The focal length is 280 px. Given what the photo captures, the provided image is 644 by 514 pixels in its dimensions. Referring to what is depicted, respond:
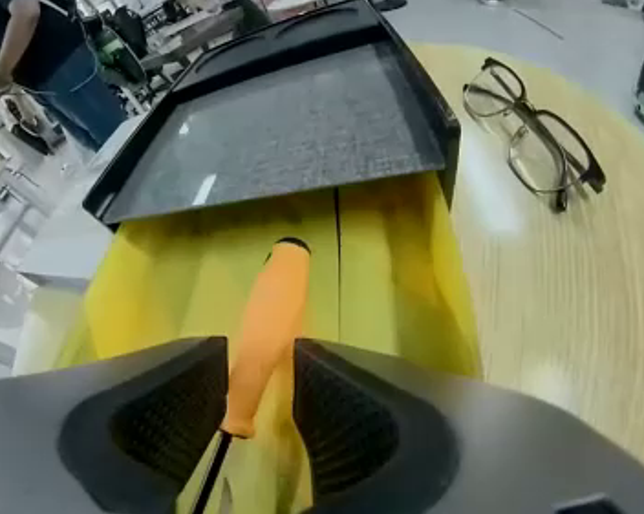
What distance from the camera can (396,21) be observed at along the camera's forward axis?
2.101m

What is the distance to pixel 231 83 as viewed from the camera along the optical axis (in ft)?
0.678

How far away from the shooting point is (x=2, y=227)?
812 millimetres

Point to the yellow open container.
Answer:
(405, 278)

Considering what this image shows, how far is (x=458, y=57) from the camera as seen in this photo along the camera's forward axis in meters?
0.259

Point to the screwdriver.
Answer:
(268, 319)

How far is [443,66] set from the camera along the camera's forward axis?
0.256m

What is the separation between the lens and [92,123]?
37.96 inches

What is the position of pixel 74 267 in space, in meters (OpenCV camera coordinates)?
(-0.210, 0.018, 0.184)

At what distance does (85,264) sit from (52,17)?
1398mm

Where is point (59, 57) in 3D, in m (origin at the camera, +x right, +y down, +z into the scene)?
(-1.113, -0.847, 0.674)

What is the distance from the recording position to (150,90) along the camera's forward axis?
2607 mm

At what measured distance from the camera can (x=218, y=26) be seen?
4.331 ft
